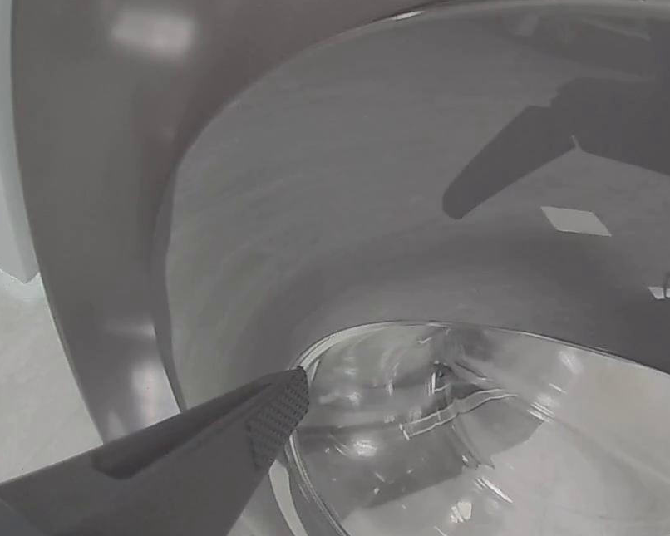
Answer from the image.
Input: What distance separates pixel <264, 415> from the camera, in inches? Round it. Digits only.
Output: 4
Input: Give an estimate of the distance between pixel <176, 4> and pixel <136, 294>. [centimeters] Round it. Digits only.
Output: 16
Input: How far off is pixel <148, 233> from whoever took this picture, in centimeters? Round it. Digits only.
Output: 24
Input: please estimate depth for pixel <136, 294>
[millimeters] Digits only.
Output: 261
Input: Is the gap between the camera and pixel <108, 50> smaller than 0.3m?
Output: yes
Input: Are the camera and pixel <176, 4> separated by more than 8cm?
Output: yes
